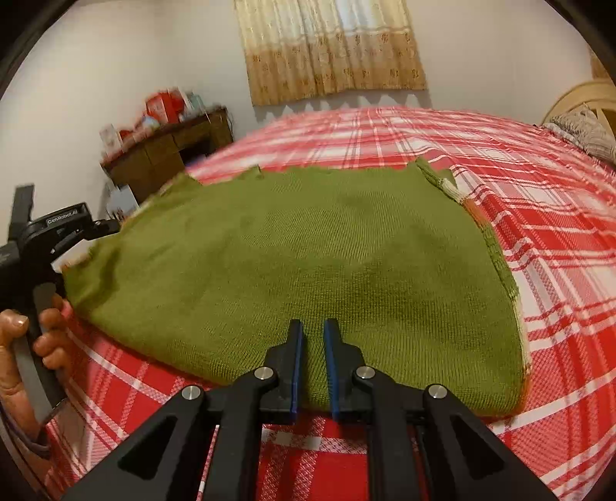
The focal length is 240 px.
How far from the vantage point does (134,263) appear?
0.176m

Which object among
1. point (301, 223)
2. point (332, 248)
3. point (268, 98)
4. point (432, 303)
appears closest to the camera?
point (432, 303)

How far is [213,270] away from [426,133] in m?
0.478

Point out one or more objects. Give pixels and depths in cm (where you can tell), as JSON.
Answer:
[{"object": "curtained window", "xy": [331, 46]}, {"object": "small green knitted sweater", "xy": [308, 251], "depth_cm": 14.5}]

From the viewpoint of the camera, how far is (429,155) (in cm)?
27.9

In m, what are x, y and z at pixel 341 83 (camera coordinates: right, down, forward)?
(0.251, -1.409, 1.419)

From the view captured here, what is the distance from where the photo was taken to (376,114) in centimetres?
67.8

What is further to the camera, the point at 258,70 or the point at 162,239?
the point at 258,70

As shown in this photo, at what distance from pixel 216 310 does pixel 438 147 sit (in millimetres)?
390

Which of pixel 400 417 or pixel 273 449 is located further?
pixel 273 449

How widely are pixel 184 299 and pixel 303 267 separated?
80mm

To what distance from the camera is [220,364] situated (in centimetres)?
10.3

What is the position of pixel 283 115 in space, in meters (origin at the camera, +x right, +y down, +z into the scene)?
(-0.228, -1.315, 1.763)

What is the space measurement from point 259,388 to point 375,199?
15.4 cm

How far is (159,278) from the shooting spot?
0.156 metres

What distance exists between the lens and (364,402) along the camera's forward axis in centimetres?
6.5

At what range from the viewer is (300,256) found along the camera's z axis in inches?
5.63

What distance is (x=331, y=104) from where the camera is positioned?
1.618m
